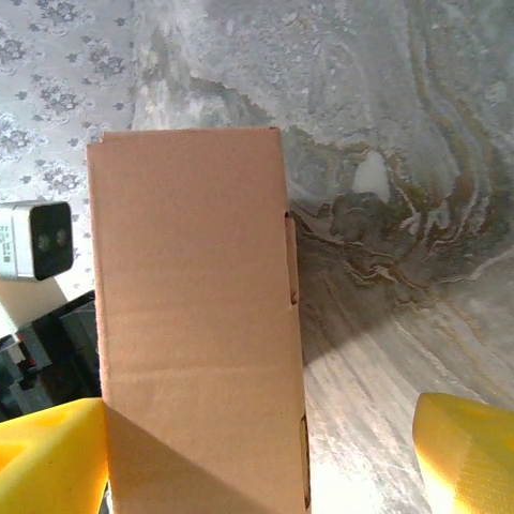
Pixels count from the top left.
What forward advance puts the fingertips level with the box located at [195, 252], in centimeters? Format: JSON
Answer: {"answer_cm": 0.9}
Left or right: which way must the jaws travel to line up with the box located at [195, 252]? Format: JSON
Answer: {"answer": "left"}
